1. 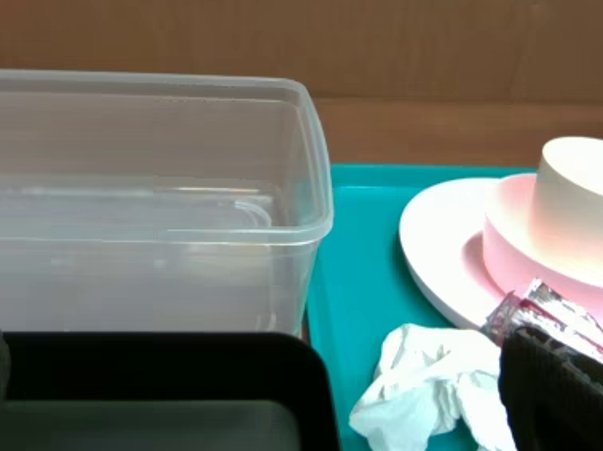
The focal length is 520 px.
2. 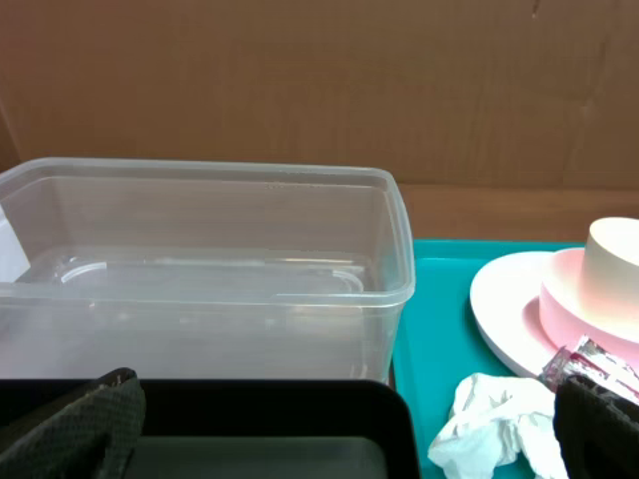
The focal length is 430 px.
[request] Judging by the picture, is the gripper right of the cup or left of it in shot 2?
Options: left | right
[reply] left
